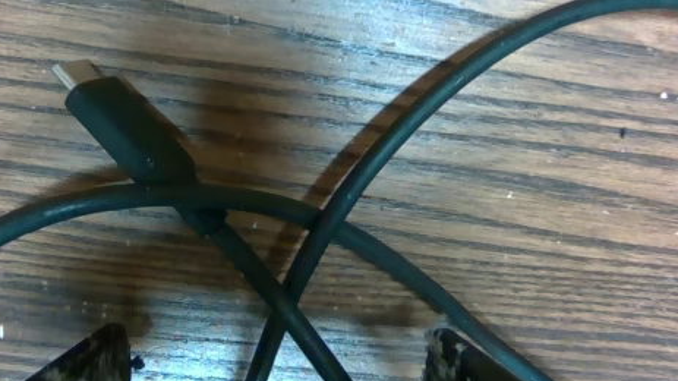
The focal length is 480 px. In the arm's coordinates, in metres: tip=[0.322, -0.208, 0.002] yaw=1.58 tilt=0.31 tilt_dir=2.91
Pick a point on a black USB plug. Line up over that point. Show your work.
Black USB plug: at (110, 107)
Where the gripper would land: (275, 333)
Error right in the image ≈ -0.032 m
Error up in the image ≈ 0.047 m
Image right, in the arm's axes = (cos(yaw), sin(yaw)) = (cos(1.58), sin(1.58)) = (-0.009, 1.000)
Image up, in the arm's axes = (-sin(yaw), cos(yaw)) = (-1.000, -0.009)
Move = error right × image right + error up × image up = -0.032 × (-0.009, 1.000) + 0.047 × (-1.000, -0.009) = (-0.047, -0.032) m
Goal = tip + move = (0.322, -0.208) + (-0.047, -0.032) = (0.275, -0.240) m
Distance to move = √((-0.047)² + (-0.032)²) = 0.057 m
Lined up before the move (within 0.02 m)? 0.057 ≥ 0.02, so no
